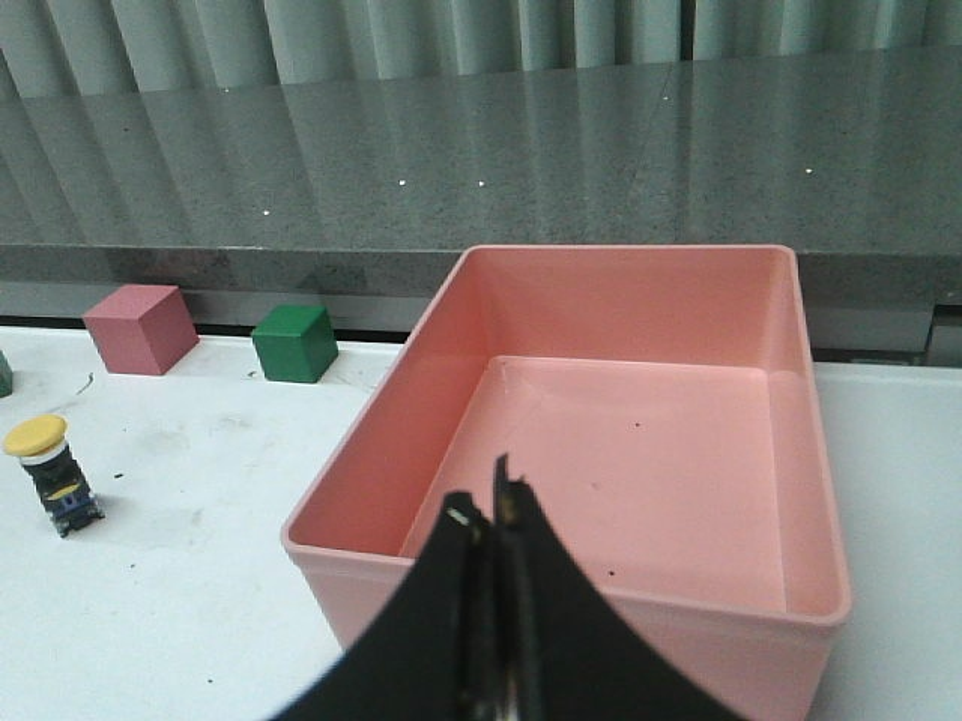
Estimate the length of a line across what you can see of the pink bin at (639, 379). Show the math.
True size ≈ 24.1 cm
Opposite edges: (314, 482), (830, 482)
Size in the image = 830 - 314 = 516 px
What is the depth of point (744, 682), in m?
0.306
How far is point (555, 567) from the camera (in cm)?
8.8
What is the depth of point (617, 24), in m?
1.092
